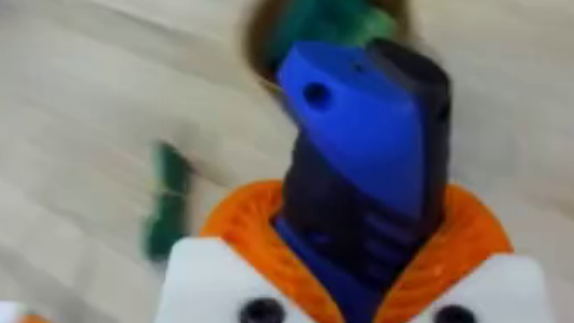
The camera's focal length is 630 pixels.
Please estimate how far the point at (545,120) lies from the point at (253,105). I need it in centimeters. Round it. 26 cm
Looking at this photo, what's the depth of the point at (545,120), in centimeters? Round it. 48 cm
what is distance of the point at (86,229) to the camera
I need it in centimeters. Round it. 58 cm
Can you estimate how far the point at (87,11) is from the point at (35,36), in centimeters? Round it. 7 cm
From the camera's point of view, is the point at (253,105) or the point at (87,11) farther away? The point at (87,11)
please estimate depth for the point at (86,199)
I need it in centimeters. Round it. 60 cm
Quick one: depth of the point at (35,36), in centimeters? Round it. 75 cm
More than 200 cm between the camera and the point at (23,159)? No
